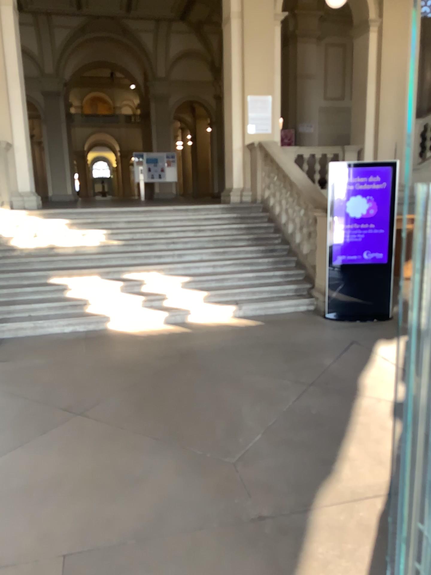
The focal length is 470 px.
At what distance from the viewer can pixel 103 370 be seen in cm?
409

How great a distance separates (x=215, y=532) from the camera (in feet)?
6.98

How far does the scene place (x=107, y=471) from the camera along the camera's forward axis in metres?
2.62

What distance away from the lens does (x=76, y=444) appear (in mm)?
2895

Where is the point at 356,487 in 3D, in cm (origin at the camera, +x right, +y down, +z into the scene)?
(74, 107, 244)

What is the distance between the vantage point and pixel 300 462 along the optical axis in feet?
8.73

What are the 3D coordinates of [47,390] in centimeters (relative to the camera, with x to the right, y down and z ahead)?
(-132, 86, 370)

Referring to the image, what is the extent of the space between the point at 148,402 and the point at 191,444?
695 millimetres

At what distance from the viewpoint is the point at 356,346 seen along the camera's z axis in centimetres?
455

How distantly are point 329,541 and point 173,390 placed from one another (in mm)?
1814

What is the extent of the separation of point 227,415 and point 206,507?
3.14ft

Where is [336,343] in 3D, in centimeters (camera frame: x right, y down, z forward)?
(120, 62, 463)

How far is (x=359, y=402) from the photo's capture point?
3.39 metres

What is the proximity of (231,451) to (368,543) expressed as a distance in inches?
36.9

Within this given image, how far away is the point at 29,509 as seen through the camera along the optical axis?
231 centimetres

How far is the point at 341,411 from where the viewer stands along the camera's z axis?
3268 millimetres
